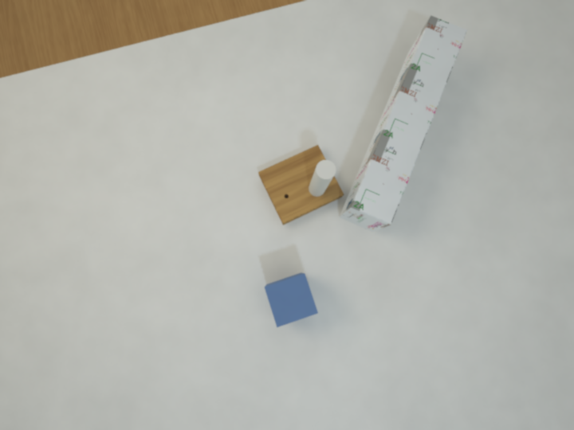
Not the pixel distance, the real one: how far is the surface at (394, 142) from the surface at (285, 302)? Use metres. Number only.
0.170
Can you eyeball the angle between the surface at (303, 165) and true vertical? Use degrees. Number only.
90
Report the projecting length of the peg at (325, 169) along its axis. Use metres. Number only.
0.066
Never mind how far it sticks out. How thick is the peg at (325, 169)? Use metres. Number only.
0.016
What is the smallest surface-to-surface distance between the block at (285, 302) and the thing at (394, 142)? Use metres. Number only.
0.069
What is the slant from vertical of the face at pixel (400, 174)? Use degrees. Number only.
90
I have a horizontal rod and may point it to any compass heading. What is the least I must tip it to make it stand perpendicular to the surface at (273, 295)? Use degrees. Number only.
90
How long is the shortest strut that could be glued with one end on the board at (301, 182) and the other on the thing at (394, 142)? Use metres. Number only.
0.005
